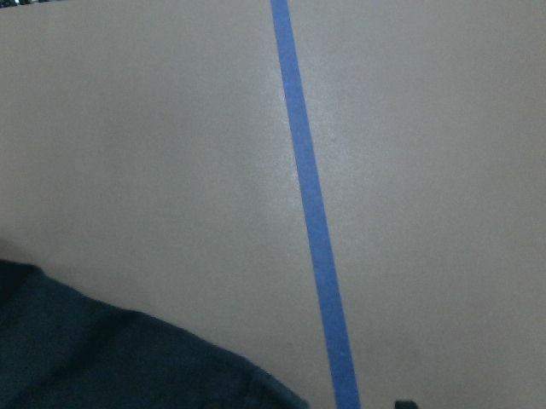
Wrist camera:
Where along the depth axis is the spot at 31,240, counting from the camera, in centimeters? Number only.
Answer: 19.3
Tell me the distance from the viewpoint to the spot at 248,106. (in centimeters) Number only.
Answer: 21.8
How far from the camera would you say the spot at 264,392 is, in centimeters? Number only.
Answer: 16.5
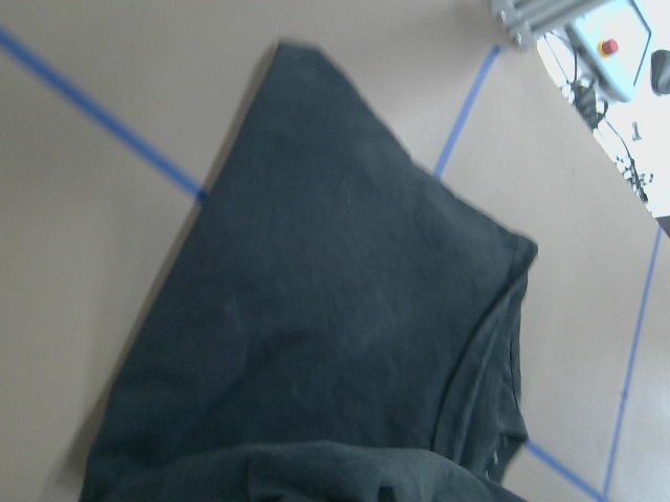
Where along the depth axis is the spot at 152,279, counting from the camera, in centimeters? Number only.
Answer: 31.2
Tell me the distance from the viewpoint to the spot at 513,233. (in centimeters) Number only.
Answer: 51.6
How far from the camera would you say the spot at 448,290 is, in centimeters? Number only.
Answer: 46.2
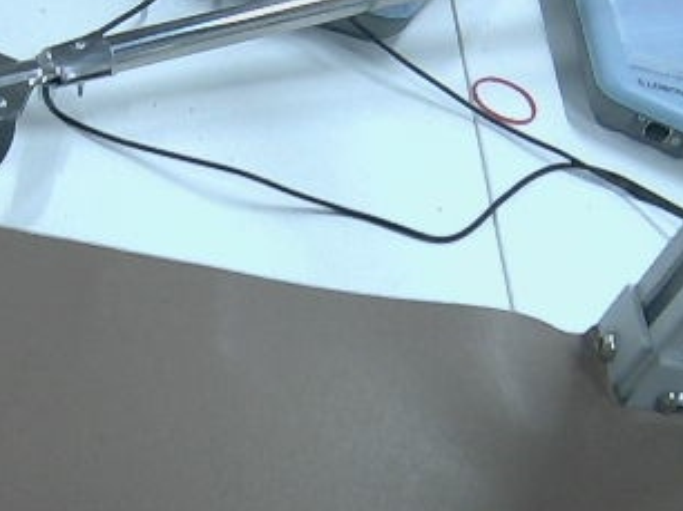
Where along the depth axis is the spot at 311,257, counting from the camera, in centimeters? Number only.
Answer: 51.1
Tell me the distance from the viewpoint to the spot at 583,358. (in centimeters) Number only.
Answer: 34.9
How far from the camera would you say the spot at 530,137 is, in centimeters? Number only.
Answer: 63.7
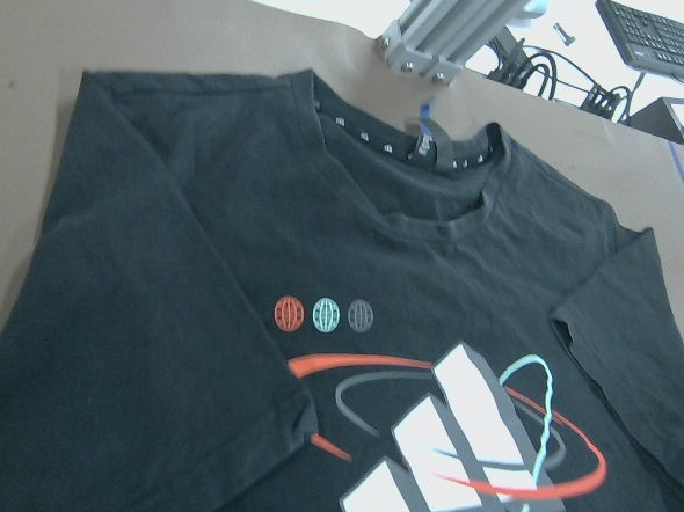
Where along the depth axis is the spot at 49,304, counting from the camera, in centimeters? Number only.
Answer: 23.7
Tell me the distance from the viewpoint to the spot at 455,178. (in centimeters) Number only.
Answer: 41.7
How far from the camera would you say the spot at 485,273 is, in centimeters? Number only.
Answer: 39.3
